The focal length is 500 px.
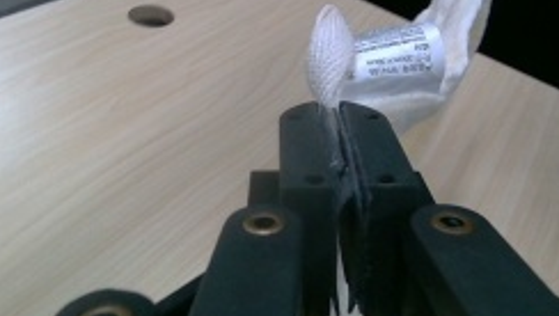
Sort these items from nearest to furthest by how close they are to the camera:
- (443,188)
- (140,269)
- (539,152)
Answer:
(140,269)
(443,188)
(539,152)

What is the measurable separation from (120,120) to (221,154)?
89 mm

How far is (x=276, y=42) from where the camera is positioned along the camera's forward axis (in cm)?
53.9

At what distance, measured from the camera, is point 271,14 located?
1.910 ft

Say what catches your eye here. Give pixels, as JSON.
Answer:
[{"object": "white care label", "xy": [397, 51]}]

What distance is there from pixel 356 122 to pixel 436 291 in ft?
0.148

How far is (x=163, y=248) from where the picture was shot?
33.0cm

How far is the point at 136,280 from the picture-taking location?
311 mm

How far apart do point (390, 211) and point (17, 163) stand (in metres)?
0.346

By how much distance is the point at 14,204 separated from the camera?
333mm

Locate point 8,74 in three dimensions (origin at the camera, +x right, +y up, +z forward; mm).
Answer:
(-234, 73, 424)

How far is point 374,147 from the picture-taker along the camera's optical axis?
0.296 feet

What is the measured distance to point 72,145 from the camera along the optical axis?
0.380m

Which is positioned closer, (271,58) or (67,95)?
(67,95)

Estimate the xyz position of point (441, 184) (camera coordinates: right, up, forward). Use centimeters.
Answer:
(13.5, -2.1, 41.9)

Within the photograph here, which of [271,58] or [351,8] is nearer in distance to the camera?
[271,58]

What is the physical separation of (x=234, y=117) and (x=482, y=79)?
0.990ft

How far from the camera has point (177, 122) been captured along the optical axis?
419 mm
